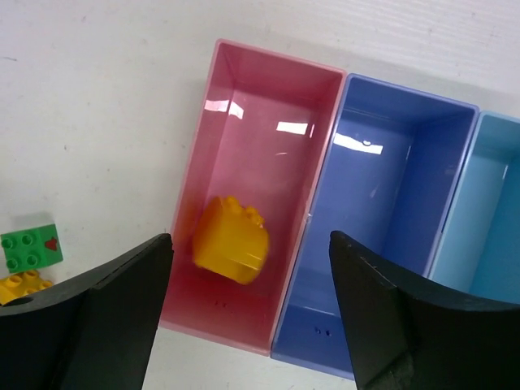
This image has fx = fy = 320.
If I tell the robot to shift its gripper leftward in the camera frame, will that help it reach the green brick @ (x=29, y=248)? yes
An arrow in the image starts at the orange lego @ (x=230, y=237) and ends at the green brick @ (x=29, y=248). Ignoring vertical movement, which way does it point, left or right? left
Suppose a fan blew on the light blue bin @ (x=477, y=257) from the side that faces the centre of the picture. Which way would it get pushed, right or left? right
